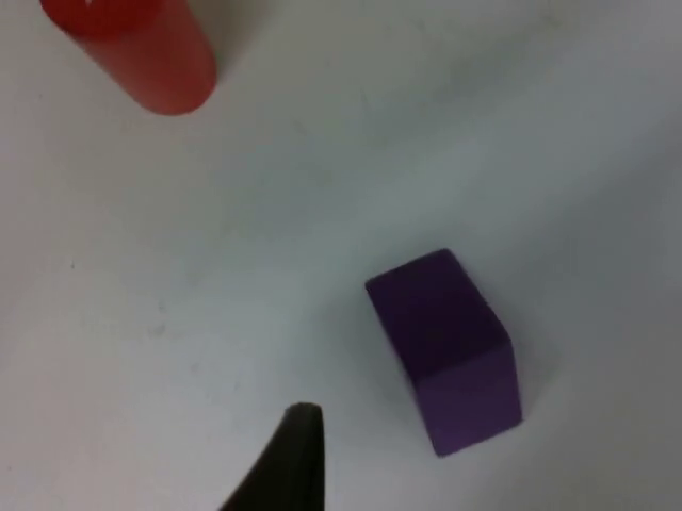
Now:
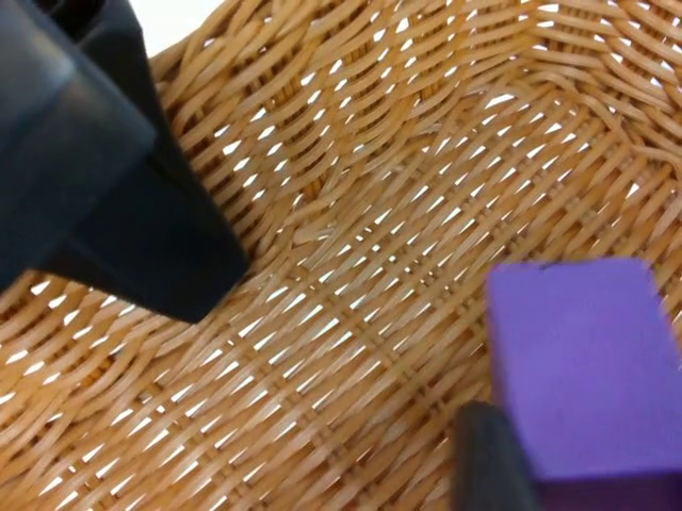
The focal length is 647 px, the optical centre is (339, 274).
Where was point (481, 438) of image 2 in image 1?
on the gripper
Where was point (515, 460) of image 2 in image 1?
on the gripper
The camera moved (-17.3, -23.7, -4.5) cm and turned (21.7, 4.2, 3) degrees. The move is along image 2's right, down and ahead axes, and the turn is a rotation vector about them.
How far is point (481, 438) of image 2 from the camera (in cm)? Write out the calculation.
Same point in image 1: it moves with the camera, so can't triangulate
Depth by eye ≈ 9.9 cm
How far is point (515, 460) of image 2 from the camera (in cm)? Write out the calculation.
Same point in image 1: it moves with the camera, so can't triangulate
Depth by eye ≈ 9.3 cm
